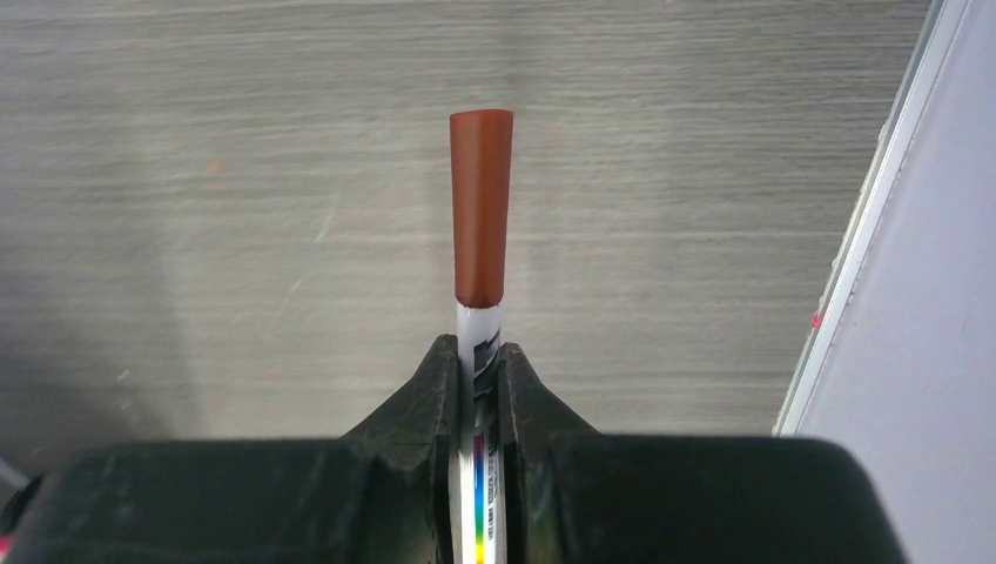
### camera to the reddish-brown cap distance pls
Roughly is fine.
9 centimetres

### I'd like the real length of the reddish-brown cap, please. Roughly is fine.
4 centimetres

### Width of the reddish-brown cap please. Roughly is fine.
1 centimetre

